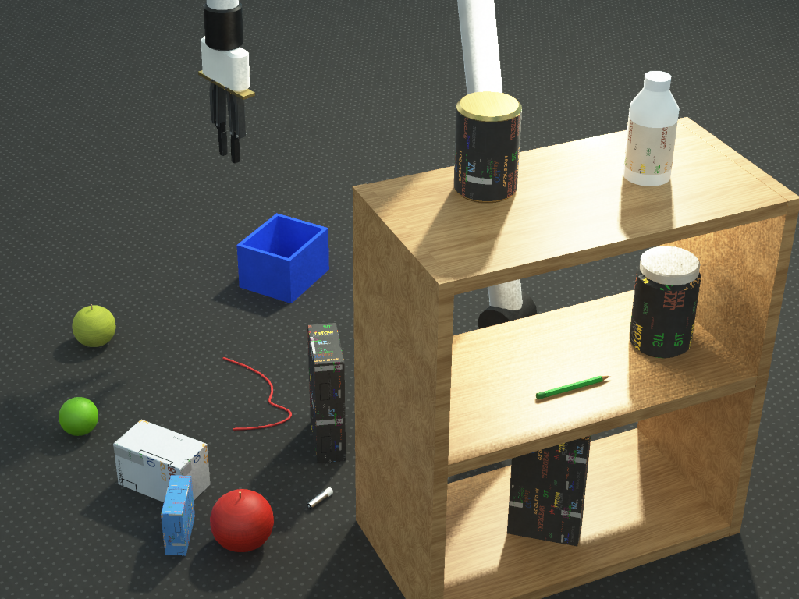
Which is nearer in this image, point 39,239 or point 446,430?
point 446,430

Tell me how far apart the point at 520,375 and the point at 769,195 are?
37.4 cm

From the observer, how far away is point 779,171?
283.3 cm

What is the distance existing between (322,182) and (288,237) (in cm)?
29.6

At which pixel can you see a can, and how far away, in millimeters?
(487, 147), 1614 millimeters

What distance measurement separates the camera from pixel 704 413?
193.8cm

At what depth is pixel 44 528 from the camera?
1952 millimetres

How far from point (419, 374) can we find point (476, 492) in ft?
1.384

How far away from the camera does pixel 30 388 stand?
7.276 feet

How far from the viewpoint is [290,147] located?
2.902m

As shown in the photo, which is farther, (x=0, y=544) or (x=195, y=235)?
(x=195, y=235)

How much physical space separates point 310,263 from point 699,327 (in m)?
0.781

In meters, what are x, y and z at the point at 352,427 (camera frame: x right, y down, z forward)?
(-0.070, 0.191, 2.142)

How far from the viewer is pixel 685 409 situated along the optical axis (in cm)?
198.1

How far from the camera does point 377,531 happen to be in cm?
189.4

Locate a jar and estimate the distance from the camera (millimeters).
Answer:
(665, 302), 1783 millimeters

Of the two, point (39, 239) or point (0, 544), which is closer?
point (0, 544)

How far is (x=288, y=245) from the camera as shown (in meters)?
2.524

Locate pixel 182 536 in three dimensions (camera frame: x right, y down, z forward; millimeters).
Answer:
(-284, 311, 1891)
